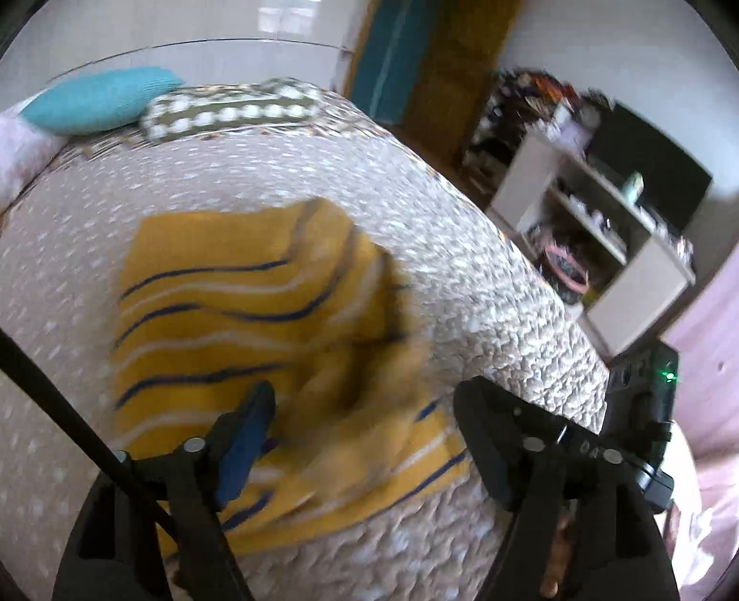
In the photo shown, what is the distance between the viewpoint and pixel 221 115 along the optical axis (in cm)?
47.5

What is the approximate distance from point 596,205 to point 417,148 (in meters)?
1.732

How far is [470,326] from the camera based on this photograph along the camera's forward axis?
11.74 inches

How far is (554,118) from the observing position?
134.3 centimetres

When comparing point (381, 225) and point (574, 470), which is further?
point (381, 225)

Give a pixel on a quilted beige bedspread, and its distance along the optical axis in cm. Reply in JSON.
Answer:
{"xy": [487, 292], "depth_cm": 34.5}

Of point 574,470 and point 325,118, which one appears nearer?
point 574,470

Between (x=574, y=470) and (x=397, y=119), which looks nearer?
(x=574, y=470)

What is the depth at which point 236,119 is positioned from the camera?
1.646ft

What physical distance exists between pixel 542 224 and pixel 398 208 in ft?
5.068

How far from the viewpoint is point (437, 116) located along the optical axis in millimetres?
2417

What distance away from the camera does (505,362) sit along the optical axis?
27.7 centimetres

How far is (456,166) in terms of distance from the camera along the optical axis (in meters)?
2.348

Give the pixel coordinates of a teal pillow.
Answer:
[99,98]

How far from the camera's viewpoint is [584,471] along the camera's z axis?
0.058 metres

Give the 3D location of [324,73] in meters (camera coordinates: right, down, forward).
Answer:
(-0.309, -1.615, 1.621)

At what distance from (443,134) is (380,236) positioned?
8.600ft

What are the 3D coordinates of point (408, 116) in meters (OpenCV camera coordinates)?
(0.431, -2.022, 2.777)

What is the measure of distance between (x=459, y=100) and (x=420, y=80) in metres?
0.705
